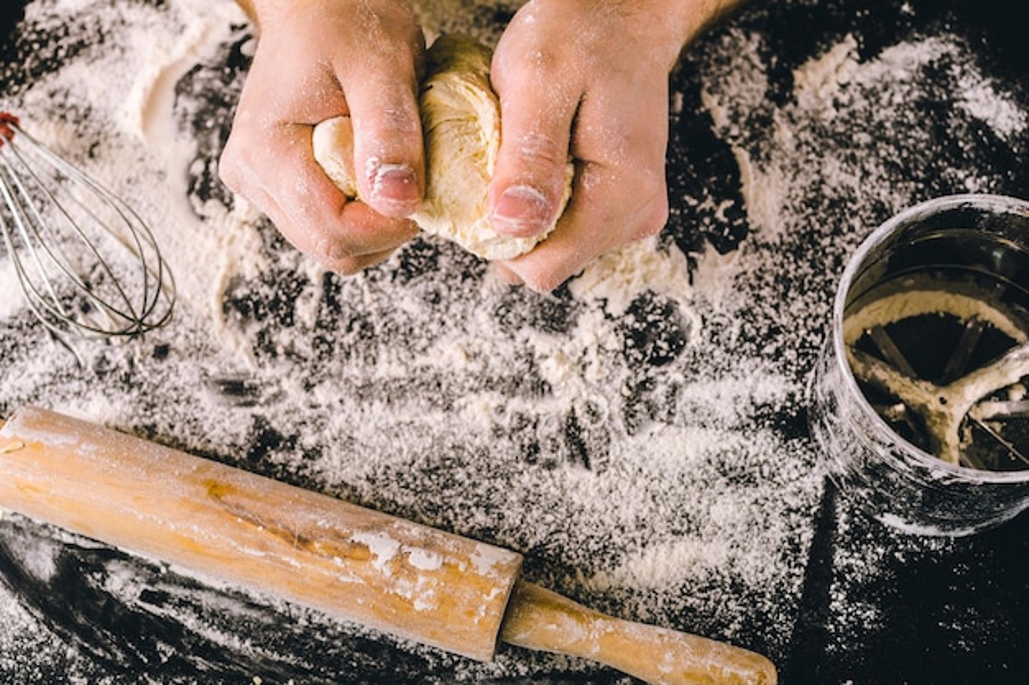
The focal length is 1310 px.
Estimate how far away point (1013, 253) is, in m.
0.524
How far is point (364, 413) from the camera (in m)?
0.566
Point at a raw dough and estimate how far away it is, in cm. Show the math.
Position in the image: (447, 151)
Edge pixels: (428, 53), (490, 257)
Size in the image = √((490 − 428)² + (257 − 53)²) = 213 px
Actual size ≈ 8.0 cm
Depth = focal length × actual size ÷ size in the image = 1310 × 8.0 ÷ 213 = 49.2 cm
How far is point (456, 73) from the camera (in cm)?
50.9
